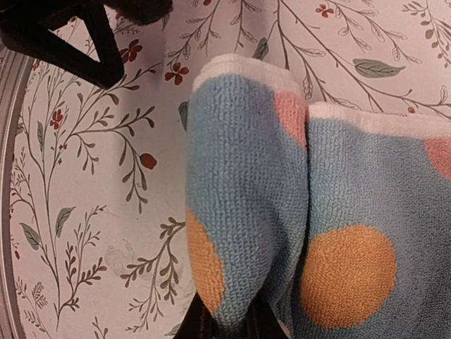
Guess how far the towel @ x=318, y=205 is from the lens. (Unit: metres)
About 0.085 m.

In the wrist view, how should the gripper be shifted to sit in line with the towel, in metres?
Right 0.033 m, then up 0.038 m.

